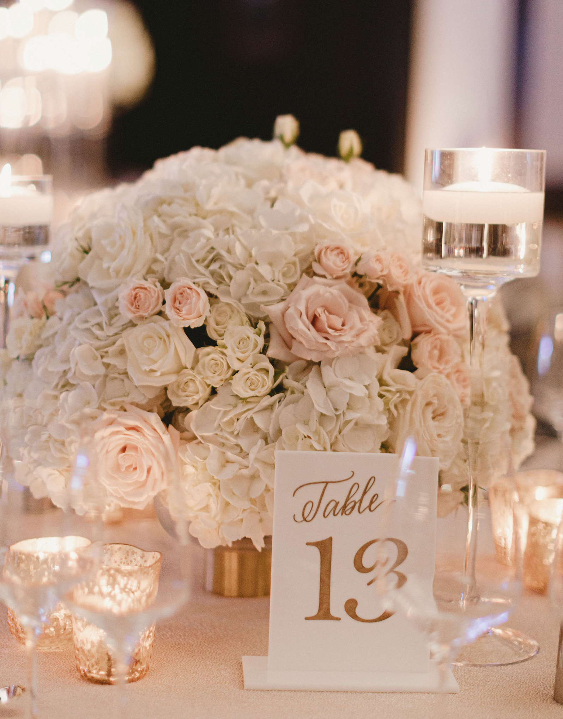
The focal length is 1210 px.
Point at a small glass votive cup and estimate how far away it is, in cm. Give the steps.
Pixel: (115, 598)
Edge pixels: (98, 683), (132, 546)
Size in the image = sqrt((132 - 98)^2 + (683 - 546)^2) = 141 px
Actual size: about 8.6 cm
Distance = focal length * actual size / size in the image = 1210 * 8.6 / 141 = 73.8 cm
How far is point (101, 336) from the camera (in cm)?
86.5
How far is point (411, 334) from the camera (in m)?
0.895
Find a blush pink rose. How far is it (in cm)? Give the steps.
Pixel: (321, 322)
Edge pixels: (271, 329), (376, 315)
Size in the image = sqrt((376 - 271)^2 + (329 - 315)^2) = 106 px
Actual size: about 7.4 cm
Distance = focal length * actual size / size in the image = 1210 * 7.4 / 106 = 84.5 cm
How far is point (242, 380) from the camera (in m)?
0.836
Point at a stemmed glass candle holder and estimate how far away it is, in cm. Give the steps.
Pixel: (480, 262)
Edge pixels: (484, 147), (484, 661)
Size in the image = 661 - 147 = 514 px
Actual size: about 35.6 cm
Distance = focal length * actual size / size in the image = 1210 * 35.6 / 514 = 83.8 cm
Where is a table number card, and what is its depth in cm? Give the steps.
Pixel: (340, 579)
Edge pixels: (340, 454), (340, 689)
Size in the image = 689 - 454 = 235 px
Actual size: about 15.6 cm
Distance = focal length * actual size / size in the image = 1210 * 15.6 / 235 = 80.3 cm
